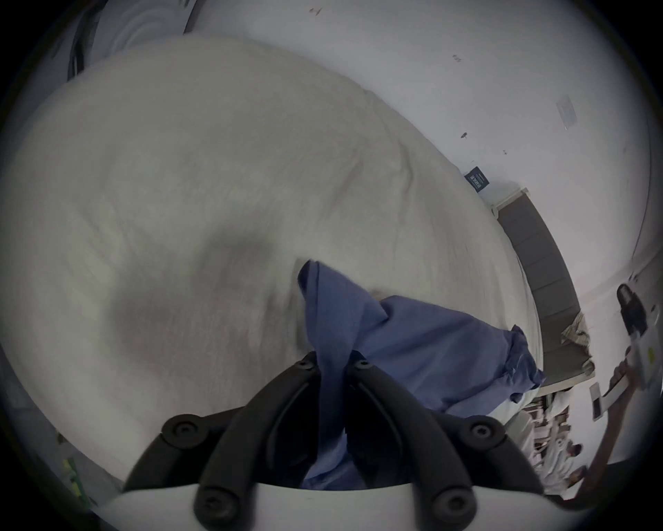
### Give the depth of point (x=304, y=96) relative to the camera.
Maybe 263 mm.

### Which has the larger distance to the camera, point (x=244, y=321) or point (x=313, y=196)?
I think point (x=313, y=196).

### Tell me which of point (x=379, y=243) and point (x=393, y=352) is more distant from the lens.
Point (x=379, y=243), it's more distant.

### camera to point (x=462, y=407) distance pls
The camera is 173 mm from point (x=462, y=407).

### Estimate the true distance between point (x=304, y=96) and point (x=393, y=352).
404 mm or so.

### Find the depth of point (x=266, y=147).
170 mm from the camera.

